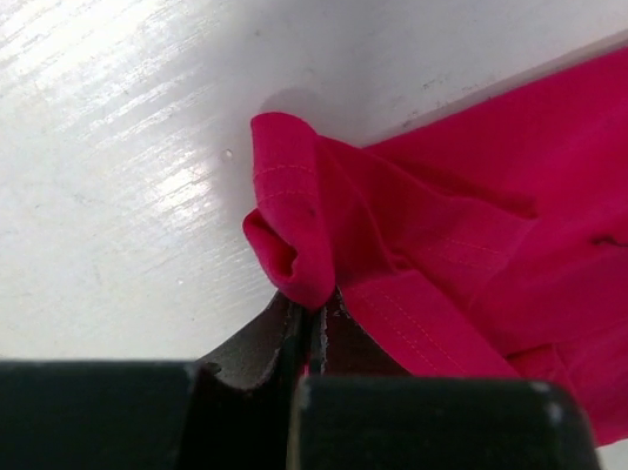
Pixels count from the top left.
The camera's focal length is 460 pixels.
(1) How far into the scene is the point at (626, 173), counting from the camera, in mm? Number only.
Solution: 134
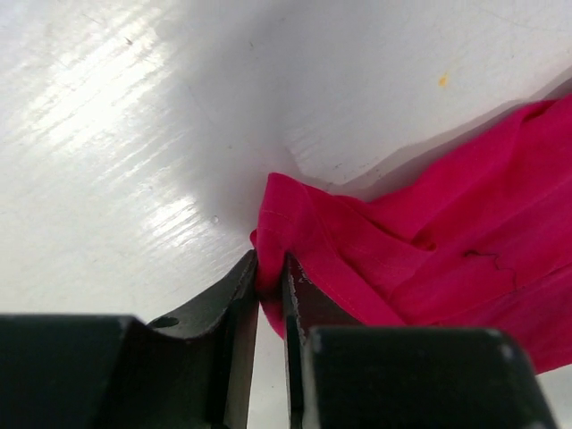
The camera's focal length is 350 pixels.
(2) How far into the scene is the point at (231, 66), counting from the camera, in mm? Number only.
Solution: 119
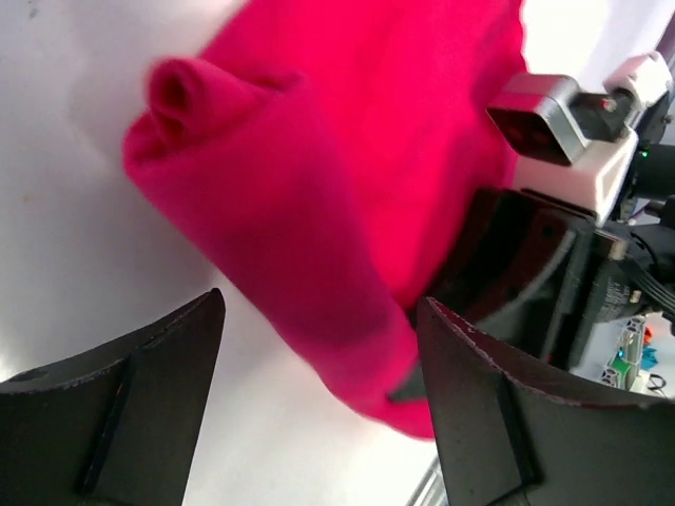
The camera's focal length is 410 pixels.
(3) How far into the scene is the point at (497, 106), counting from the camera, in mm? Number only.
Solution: 203
